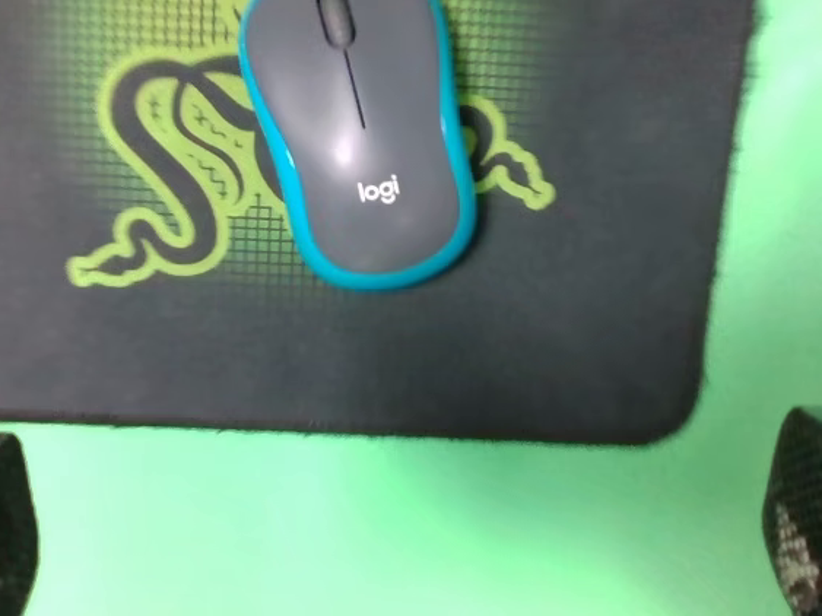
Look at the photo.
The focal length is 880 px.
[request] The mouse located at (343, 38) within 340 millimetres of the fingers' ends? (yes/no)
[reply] yes
